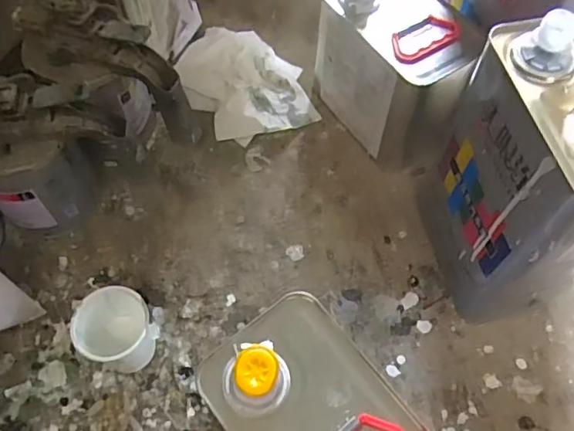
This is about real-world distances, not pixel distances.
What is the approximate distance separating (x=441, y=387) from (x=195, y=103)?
1.468 ft

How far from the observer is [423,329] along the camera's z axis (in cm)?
58.7

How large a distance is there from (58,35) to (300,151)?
0.30 meters

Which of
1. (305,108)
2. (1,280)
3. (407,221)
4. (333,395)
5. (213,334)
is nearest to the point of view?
(333,395)

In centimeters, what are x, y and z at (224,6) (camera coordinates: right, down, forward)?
(-9.1, -30.7, 81.5)

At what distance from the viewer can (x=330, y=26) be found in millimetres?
624

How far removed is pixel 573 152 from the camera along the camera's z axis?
386 millimetres

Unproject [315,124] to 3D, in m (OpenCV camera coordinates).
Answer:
(0.036, -0.117, 0.715)

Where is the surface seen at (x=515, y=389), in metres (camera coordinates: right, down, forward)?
(0.231, 0.176, 0.559)

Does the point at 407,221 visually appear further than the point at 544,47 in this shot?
Yes

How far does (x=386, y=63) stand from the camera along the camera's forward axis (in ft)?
1.88

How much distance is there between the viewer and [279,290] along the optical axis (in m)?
0.61

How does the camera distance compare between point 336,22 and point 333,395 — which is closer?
point 333,395

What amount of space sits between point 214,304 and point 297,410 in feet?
0.73

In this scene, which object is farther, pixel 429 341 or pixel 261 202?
pixel 261 202

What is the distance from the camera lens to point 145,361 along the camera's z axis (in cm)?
56.3

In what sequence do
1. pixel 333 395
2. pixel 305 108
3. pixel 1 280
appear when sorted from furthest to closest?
pixel 305 108, pixel 1 280, pixel 333 395

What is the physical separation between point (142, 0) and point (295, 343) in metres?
0.47

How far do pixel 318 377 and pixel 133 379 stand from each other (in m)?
0.23

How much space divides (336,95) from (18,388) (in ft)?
1.58

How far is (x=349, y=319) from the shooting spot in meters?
0.59

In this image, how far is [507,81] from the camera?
421 mm

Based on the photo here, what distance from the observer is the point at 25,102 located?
509mm
